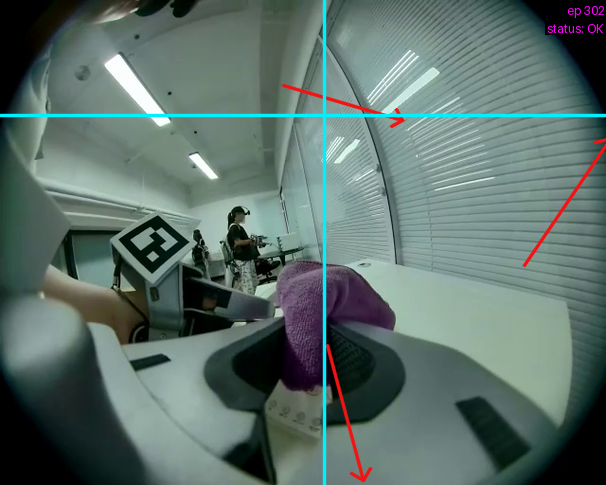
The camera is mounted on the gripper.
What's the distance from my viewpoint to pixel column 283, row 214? 4.73m.
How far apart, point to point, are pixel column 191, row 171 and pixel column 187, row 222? 1.53m.
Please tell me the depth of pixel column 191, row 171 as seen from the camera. 3.29m.
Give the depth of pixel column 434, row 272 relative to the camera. 0.40m.
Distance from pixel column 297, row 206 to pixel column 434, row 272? 2.16m.
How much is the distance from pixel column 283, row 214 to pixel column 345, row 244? 3.97m.
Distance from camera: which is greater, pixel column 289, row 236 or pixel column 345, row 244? Pixel column 289, row 236.
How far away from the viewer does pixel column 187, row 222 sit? 3.70m.
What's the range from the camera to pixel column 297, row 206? 2.34m.
